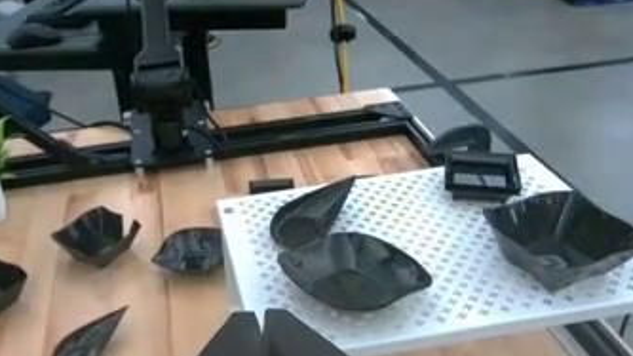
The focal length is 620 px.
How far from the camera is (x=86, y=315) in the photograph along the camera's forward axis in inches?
25.25

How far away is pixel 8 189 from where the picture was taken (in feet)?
2.850

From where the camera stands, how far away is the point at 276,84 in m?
3.376

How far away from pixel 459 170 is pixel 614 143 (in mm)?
2389

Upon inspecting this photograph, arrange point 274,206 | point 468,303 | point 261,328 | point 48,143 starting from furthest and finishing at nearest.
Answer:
point 48,143 > point 274,206 > point 468,303 > point 261,328

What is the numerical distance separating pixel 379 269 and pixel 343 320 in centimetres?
4.6

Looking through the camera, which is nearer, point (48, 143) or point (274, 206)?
point (274, 206)

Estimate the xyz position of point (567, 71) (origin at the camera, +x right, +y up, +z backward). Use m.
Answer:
(1.225, 0.520, -3.410)

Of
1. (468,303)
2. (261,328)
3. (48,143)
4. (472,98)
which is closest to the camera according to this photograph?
(261,328)

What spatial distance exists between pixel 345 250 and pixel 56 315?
35.8cm

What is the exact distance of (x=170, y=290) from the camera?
68.0cm

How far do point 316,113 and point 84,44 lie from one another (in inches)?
21.02

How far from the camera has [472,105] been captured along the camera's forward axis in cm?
310.0

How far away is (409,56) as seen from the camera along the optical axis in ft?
12.041

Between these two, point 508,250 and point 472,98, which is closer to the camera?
point 508,250

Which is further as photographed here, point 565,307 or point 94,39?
point 94,39

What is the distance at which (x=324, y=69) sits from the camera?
3539mm

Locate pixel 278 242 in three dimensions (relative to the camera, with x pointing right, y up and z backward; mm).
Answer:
(-33, -55, -524)

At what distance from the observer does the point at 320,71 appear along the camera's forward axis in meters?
3.514

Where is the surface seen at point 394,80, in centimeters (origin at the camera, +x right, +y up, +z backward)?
(38.3, 49.4, -337.7)

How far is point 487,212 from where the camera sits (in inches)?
20.21

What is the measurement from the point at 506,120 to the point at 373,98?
1980 millimetres

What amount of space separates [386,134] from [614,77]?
2711 millimetres
